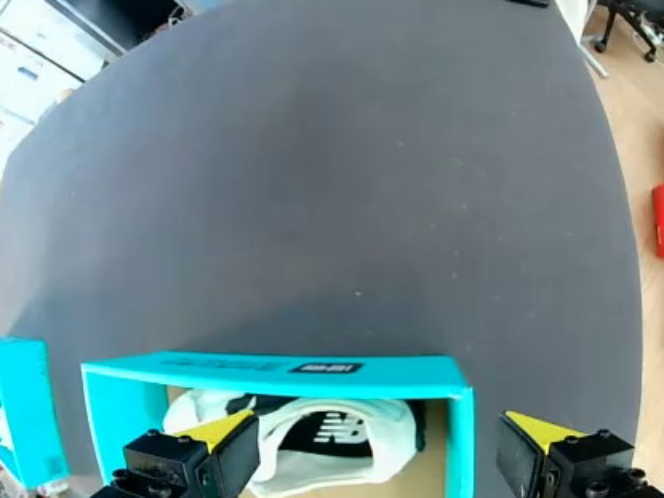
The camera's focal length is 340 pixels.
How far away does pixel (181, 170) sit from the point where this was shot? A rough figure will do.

Looks like 45 cm.

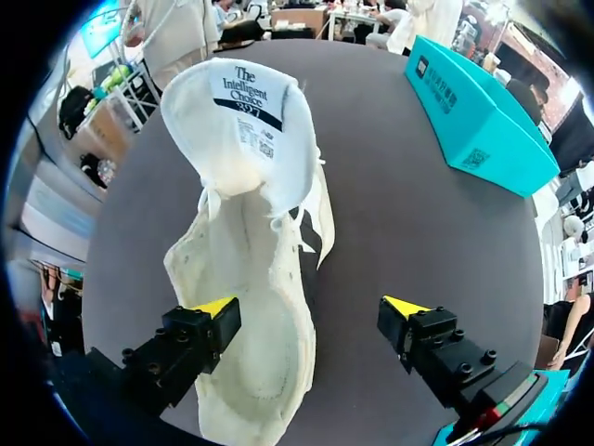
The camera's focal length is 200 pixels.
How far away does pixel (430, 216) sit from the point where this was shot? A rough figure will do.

Looks like 22 cm.

